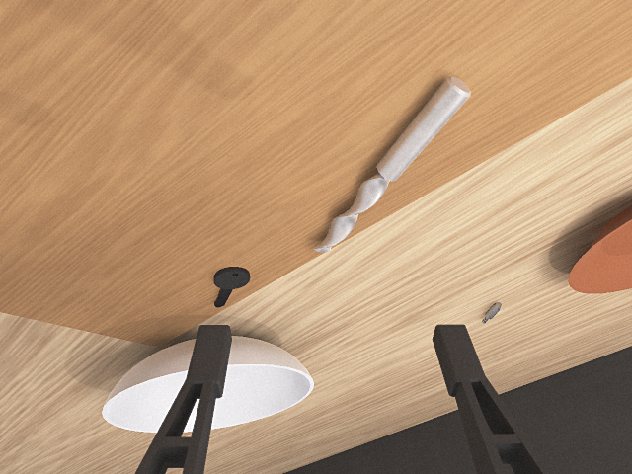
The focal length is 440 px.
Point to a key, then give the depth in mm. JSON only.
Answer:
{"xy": [229, 282], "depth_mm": 277}

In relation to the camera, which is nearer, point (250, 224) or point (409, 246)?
point (250, 224)

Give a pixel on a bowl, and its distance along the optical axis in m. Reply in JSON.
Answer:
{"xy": [240, 391], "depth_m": 0.412}

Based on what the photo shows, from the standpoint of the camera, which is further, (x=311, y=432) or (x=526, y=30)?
(x=311, y=432)

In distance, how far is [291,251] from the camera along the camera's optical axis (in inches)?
10.51

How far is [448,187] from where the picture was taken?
9.66 inches

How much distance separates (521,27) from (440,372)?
1.531 ft

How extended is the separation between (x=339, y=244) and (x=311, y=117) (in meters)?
0.103

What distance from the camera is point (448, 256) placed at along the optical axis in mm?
311

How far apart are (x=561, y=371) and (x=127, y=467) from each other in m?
0.673

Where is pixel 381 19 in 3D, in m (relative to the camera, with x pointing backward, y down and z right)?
(-0.157, -0.077, 0.023)

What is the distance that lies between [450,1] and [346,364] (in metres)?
0.375

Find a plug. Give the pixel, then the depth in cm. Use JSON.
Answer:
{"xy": [492, 312], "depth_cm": 39.9}

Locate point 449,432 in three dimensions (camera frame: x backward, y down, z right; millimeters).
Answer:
(-767, 339, 233)

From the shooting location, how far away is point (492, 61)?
18.1cm

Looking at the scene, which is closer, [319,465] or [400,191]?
[400,191]

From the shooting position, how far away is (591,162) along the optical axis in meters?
0.252

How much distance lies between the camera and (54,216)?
0.206 meters

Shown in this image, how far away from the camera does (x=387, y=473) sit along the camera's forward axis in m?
0.823

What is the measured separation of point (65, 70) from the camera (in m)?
0.151
